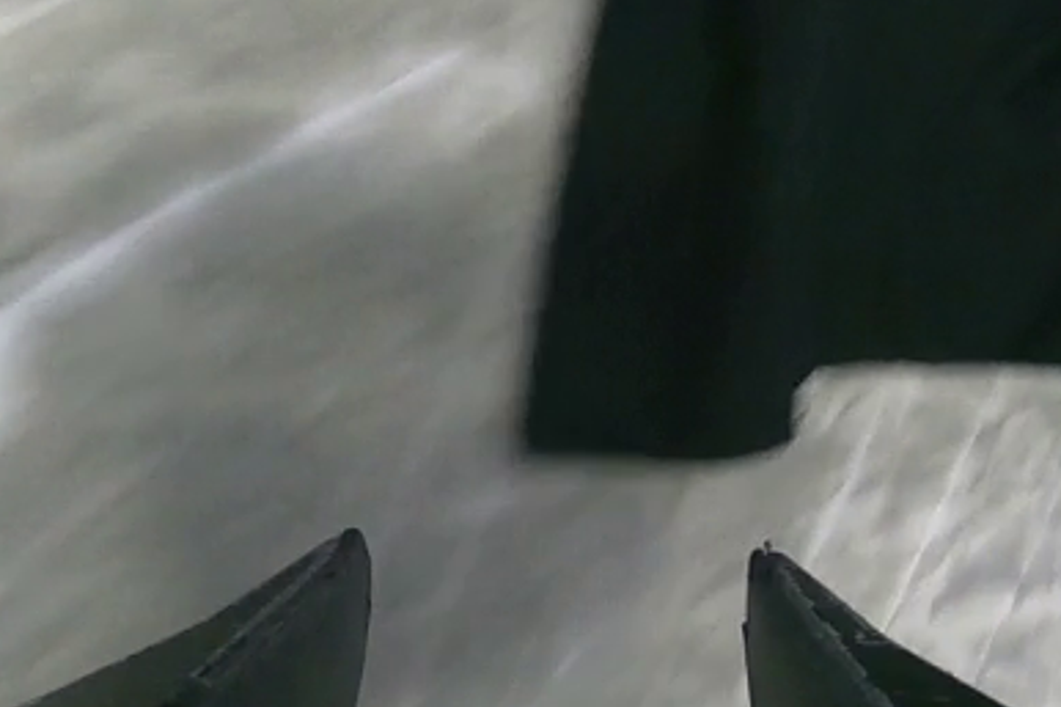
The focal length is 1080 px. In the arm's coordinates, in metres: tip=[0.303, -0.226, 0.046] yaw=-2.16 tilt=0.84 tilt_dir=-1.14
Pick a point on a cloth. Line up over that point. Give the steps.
Cloth: pixel (1021, 70)
Spot straight below the gripper: (459, 513)
Offset right in the picture ≈ 0.097 m
Offset up in the picture ≈ 0.074 m
Picture right, in the arm's axes = (cos(yaw), sin(yaw)) = (cos(-2.16), sin(-2.16)) = (-0.556, -0.831)
Picture up, in the arm's axes = (-sin(yaw), cos(yaw)) = (0.831, -0.556)
Move = offset right · picture right + offset up · picture up = 0.097 · (-0.556, -0.831) + 0.074 · (0.831, -0.556) = (0.008, -0.122) m
Target = tip + move = (0.303, -0.226) + (0.008, -0.122) = (0.311, -0.348) m
Length of the move = √(0.008² + (-0.122)²) = 0.122 m
Already lined up (within 0.02 m)? 0.122 ≥ 0.02, so no
